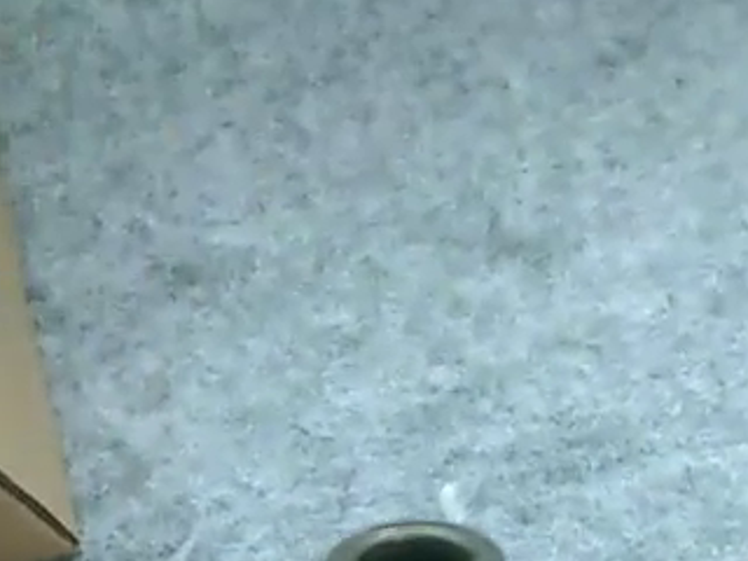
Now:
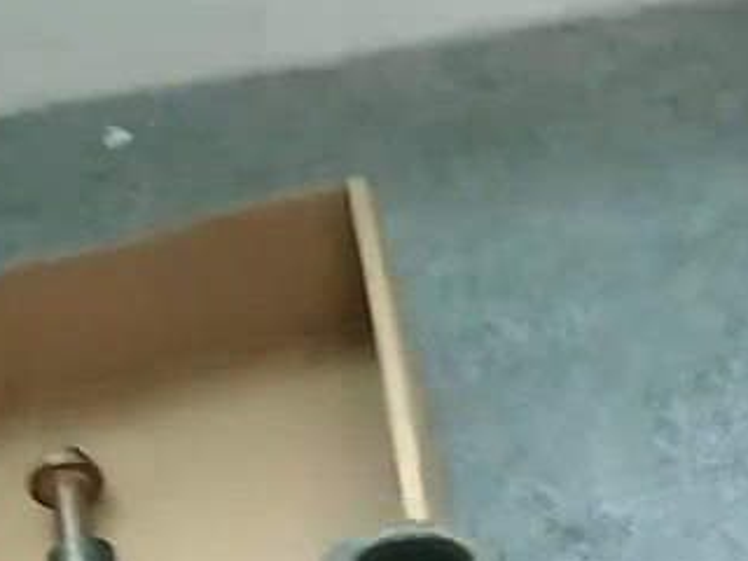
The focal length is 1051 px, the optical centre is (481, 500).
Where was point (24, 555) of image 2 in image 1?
out of view
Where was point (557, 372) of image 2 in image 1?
[162, 72]
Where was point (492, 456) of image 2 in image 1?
[83, 184]
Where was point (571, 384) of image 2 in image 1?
[180, 86]
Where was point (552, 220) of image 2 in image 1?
out of view
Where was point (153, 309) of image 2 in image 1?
out of view
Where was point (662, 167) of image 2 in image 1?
out of view
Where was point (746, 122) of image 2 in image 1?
out of view
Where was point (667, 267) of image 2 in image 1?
out of view
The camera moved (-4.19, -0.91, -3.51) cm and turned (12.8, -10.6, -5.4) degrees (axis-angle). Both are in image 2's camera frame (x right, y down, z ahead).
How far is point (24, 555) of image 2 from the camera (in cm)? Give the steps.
Same point in image 1: out of view, so can't triangulate
Estimated depth ~ 30.3 cm
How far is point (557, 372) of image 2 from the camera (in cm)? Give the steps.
Same point in image 1: (162, 72)
Lens distortion: small
With the camera's turn undone = (162, 72) rotated by (-12.8, 10.6, 5.4) degrees = (406, 320)
Disparity in x = 406 - 557 = -151 px
Pixels from centre = 406 - 481 = -75 px
Depth = (focal length * move right - pixels from centre * move ahead) / disparity = (1051 * (-4.19) - (-75) * (-3.51)) / (-151) = (-4403.69 - 263.25) / (-151) = -4666.94 / (-151) = 30.9 cm
